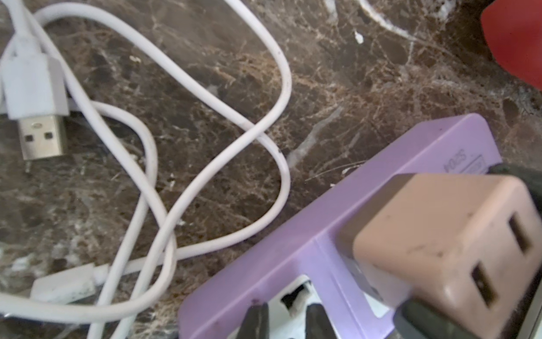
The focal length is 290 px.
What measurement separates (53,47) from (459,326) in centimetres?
14.2

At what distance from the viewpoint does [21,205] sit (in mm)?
106

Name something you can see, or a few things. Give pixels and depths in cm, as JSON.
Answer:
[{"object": "marble counter", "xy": [186, 30], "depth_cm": 12.2}, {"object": "purple power strip", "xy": [276, 255], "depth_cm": 11.1}]

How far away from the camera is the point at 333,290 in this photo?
109mm

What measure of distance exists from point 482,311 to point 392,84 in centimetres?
11.6

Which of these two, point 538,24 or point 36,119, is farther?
point 538,24

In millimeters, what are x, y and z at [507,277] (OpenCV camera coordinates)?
(59, 25, 71)

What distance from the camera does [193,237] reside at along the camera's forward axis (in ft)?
0.40

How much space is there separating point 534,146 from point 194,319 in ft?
0.77

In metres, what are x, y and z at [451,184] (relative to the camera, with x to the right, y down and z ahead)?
(0.056, 0.004, 0.089)

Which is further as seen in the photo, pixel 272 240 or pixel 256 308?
pixel 272 240

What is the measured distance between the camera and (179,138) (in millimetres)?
121

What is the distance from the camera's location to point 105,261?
114mm

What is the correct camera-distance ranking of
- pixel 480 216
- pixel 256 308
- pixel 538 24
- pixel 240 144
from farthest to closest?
pixel 538 24
pixel 240 144
pixel 256 308
pixel 480 216

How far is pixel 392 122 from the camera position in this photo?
0.509 ft

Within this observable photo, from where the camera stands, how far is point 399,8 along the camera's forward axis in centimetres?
15.7

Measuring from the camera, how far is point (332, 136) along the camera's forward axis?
143 mm

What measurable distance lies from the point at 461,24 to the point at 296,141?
0.13m
